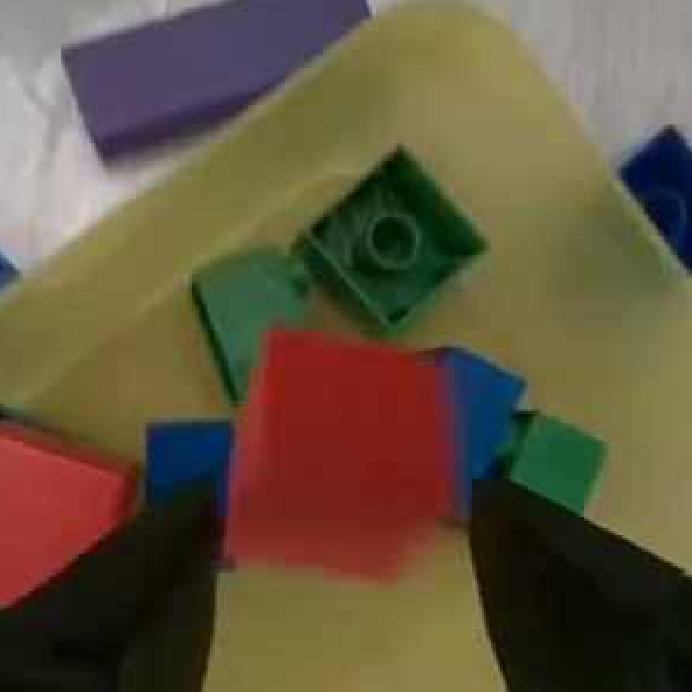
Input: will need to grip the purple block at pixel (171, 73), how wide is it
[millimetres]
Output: 26mm.
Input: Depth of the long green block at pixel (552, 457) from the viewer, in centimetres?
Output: 17cm.
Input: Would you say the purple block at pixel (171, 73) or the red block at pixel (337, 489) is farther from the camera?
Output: The purple block.
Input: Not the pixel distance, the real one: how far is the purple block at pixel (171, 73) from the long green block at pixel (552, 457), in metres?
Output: 0.13m.
